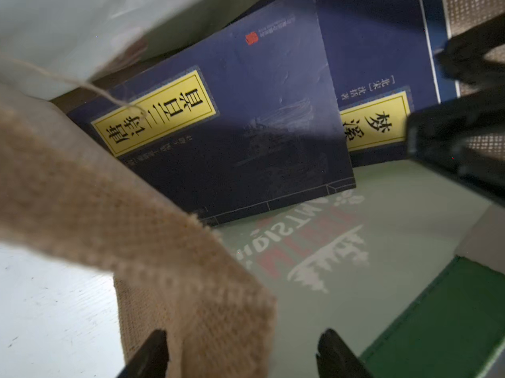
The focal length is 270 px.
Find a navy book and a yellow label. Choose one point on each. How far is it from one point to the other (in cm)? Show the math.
Navy book: at (233, 141), depth ~ 20.1 cm
Yellow label: at (177, 104), depth ~ 19.1 cm
Gap across the image ~ 4.5 cm
Depth gap = 20.1 - 19.1 = 1.0 cm
Total distance = sqrt(gap across the image**2 + depth gap**2) = sqrt(4.5**2 + 1.0**2) = 4.6 cm
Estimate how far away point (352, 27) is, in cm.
16.5
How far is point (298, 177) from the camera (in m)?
0.208
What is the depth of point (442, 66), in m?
0.119
